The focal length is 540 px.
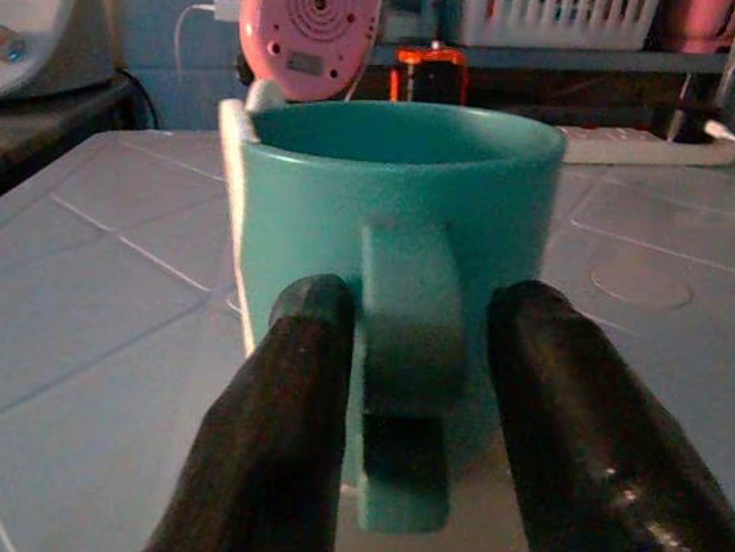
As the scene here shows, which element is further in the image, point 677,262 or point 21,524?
point 677,262

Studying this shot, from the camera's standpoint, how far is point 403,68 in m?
0.483

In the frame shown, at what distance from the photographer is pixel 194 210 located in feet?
1.119

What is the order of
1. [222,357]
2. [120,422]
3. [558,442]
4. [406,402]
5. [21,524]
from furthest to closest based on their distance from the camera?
1. [222,357]
2. [120,422]
3. [21,524]
4. [406,402]
5. [558,442]

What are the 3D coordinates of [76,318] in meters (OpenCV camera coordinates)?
(-0.122, 0.018, 0.221)

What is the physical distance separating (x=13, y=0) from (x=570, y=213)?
2.003ft

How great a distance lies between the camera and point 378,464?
3.55 inches

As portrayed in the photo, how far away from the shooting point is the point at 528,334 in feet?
0.257

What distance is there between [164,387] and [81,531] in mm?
57

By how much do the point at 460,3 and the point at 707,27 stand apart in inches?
10.93

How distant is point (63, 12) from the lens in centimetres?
56.6

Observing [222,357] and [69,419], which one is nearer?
[69,419]

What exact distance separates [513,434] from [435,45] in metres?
0.499

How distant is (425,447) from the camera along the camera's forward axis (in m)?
0.090

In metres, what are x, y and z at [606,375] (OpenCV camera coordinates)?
(0.030, 0.012, 0.066)

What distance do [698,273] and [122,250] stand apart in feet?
0.992

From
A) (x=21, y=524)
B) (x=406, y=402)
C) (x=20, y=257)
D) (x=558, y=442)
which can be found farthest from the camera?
(x=20, y=257)

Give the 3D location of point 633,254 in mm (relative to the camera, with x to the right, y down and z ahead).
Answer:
(146, -12, 293)

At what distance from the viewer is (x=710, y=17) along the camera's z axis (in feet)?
1.872

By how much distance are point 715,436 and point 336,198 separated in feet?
0.497

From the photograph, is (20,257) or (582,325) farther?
(20,257)

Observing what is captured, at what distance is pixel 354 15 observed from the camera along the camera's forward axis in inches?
19.45

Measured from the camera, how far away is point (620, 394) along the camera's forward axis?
0.064 metres
